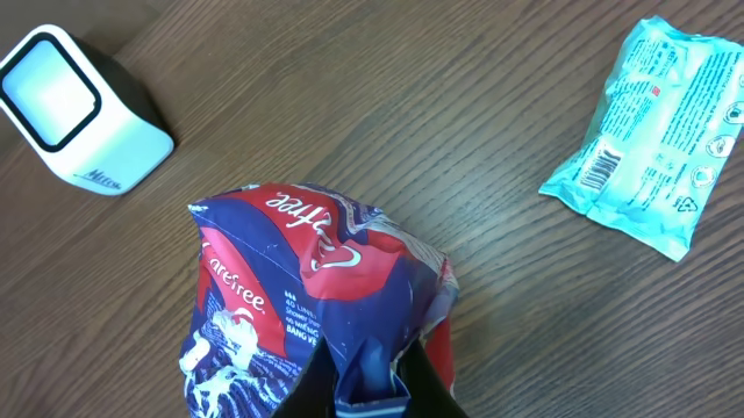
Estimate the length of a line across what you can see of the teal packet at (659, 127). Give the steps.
Actual size ≈ 12.0 cm
Edges: (610, 228), (704, 36)
Size in the image = √((704 − 610)² + (228 − 36)²) = 214 px
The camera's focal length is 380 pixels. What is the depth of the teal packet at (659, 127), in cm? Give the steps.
Depth = focal length × actual size / size in the image = 380 × 12.0 / 214 = 21.3 cm
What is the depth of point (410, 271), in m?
0.089
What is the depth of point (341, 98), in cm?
31.5
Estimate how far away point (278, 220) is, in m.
0.108
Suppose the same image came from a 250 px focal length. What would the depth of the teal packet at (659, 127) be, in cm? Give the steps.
Depth = focal length × actual size / size in the image = 250 × 12.0 / 214 = 14.0 cm
